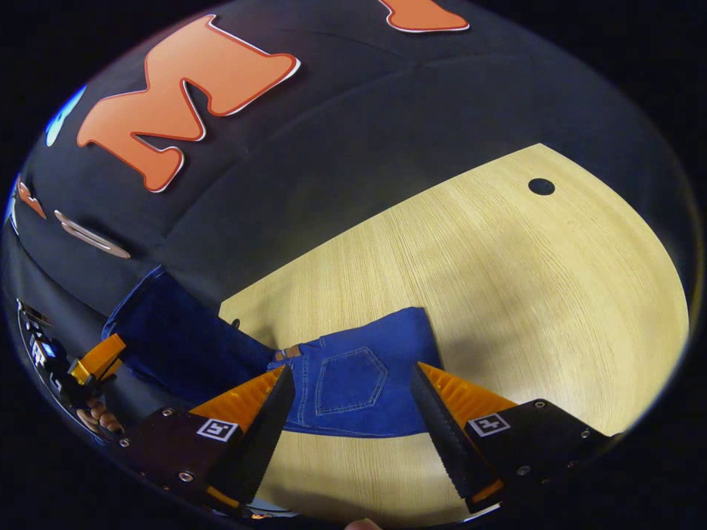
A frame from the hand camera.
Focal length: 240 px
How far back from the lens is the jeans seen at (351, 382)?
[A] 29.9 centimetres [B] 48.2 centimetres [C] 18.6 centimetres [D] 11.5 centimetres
[A] 29.9 centimetres
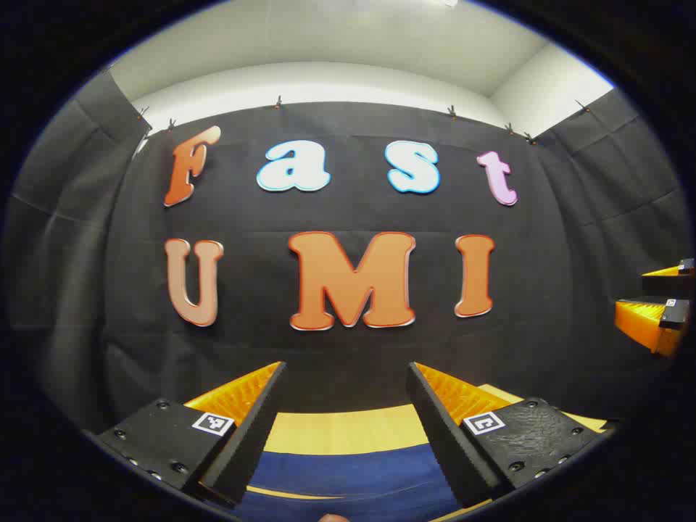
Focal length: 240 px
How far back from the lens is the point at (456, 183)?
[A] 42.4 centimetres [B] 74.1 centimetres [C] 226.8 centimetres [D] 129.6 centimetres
[B] 74.1 centimetres
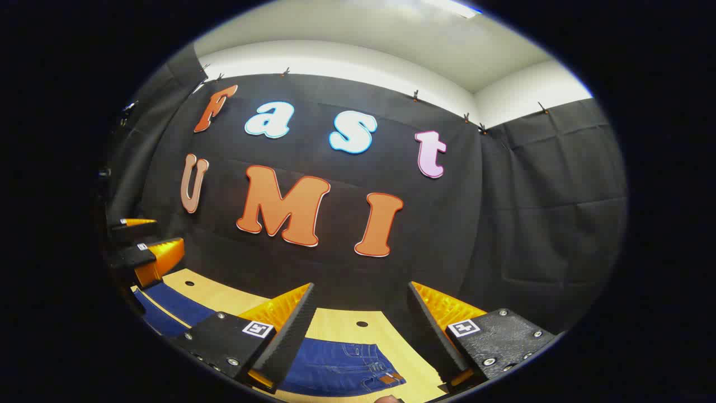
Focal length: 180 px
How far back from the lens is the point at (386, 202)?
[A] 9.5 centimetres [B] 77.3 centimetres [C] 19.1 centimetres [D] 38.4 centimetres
[B] 77.3 centimetres
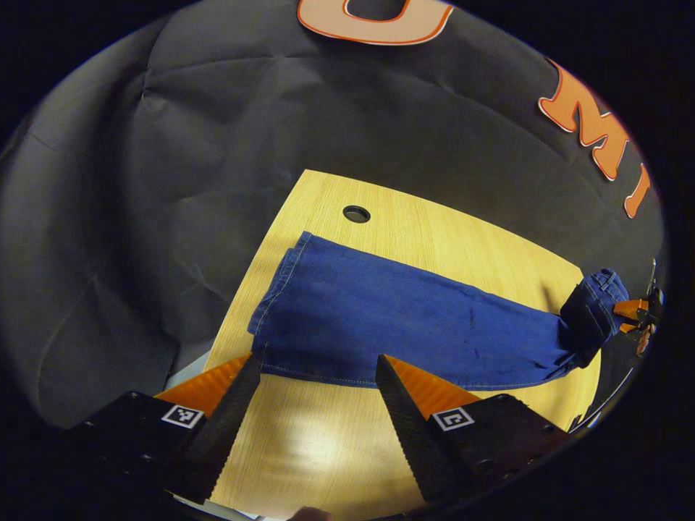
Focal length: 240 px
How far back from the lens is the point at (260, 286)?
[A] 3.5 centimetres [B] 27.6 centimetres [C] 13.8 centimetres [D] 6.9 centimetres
[B] 27.6 centimetres
